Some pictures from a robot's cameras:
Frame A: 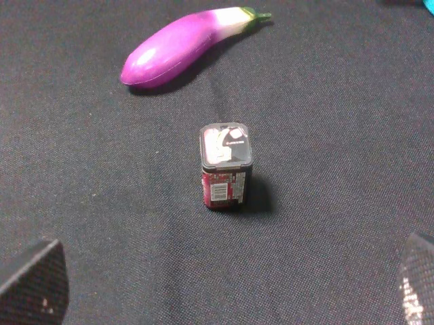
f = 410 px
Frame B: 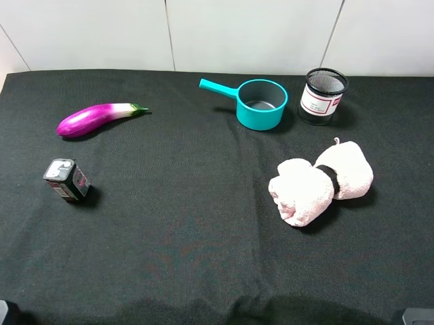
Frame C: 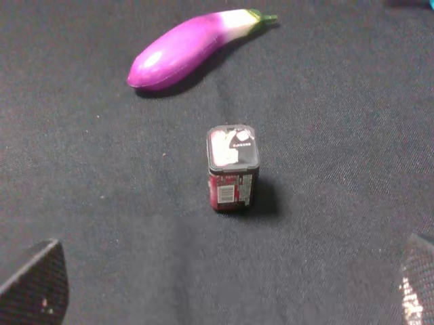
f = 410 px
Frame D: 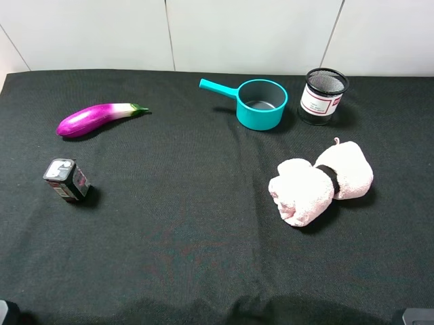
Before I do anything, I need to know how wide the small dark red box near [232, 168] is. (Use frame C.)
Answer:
I'd estimate 4.2 cm.
